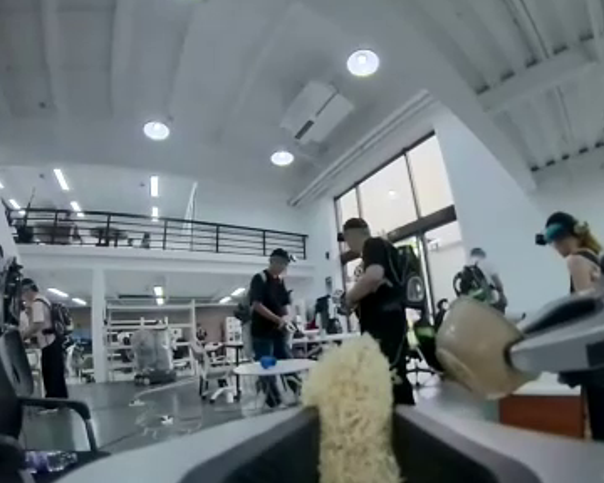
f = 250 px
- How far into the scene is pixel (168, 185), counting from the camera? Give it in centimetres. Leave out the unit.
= 740.5
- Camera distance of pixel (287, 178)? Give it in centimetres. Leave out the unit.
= 798.0
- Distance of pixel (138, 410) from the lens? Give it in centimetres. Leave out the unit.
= 248.1
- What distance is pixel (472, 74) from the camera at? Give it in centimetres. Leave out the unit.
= 158.9
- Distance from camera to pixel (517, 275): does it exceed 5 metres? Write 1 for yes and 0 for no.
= 0
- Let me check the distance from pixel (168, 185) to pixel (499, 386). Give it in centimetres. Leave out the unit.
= 856.3
